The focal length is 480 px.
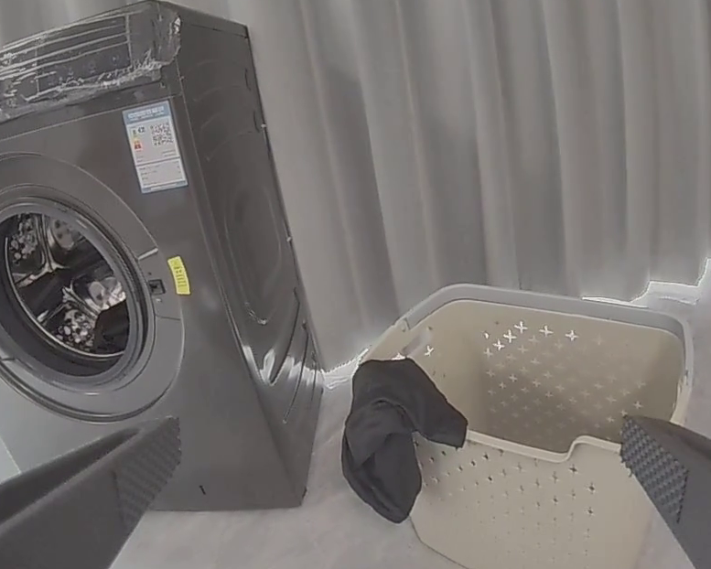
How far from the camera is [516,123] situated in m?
0.982

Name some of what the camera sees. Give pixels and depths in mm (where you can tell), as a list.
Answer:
- basket (549,450)
- black garment (391,426): 511 mm

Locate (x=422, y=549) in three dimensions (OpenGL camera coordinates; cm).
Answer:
(9.7, -42.3, -72.1)

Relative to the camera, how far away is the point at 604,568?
1.603 ft

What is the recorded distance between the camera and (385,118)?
3.140 ft

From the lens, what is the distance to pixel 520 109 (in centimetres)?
96.2

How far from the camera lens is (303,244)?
41.39 inches

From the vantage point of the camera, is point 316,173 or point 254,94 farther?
point 316,173

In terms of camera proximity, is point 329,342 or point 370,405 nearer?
point 370,405

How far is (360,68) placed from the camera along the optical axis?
88.6cm

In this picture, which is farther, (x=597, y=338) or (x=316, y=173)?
(x=316, y=173)

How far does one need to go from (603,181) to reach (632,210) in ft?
0.365

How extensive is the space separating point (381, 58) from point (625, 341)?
0.712m

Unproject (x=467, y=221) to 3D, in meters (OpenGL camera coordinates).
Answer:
(0.259, 0.142, -1.078)

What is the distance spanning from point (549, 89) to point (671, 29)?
0.355m

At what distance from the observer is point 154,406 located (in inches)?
29.50

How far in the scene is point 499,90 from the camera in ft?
3.084

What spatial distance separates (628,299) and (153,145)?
116.0 cm
